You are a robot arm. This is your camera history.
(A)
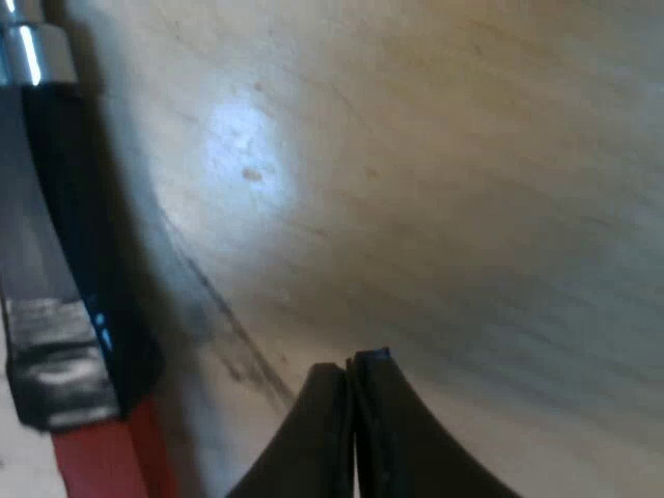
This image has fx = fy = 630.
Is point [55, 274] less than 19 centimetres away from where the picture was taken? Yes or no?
yes
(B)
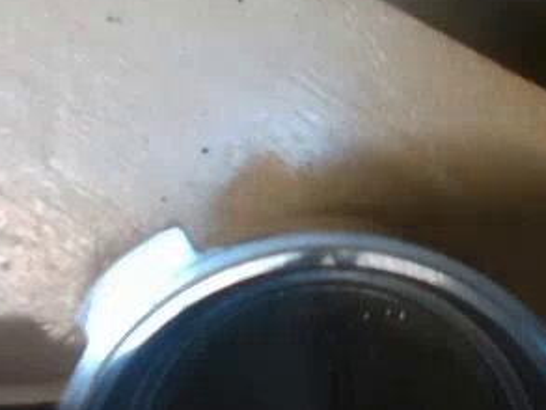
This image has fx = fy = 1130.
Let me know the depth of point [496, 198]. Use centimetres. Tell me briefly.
Looks like 14.8 centimetres.
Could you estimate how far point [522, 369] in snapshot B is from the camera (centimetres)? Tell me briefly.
11.6 centimetres, roughly.
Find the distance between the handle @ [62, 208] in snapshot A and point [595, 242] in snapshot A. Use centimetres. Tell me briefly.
~12.2 centimetres
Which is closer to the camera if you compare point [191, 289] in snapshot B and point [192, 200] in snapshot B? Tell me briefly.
point [191, 289] in snapshot B
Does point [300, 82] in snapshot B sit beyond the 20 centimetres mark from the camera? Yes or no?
no
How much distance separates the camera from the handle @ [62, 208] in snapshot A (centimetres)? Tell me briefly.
Roughly 13.4 centimetres.
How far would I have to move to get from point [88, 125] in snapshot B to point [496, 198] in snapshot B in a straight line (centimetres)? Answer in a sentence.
My estimate is 5.5 centimetres.
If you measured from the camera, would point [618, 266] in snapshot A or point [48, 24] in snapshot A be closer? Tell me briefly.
point [48, 24] in snapshot A
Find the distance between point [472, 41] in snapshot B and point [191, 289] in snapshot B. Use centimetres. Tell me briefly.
5.0 centimetres
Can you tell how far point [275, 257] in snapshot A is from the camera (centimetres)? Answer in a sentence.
It's roughly 15.7 centimetres from the lens.
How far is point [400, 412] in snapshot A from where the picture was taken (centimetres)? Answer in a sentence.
I'd say 8.7 centimetres.
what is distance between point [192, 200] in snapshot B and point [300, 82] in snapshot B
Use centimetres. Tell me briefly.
Around 2.1 centimetres.
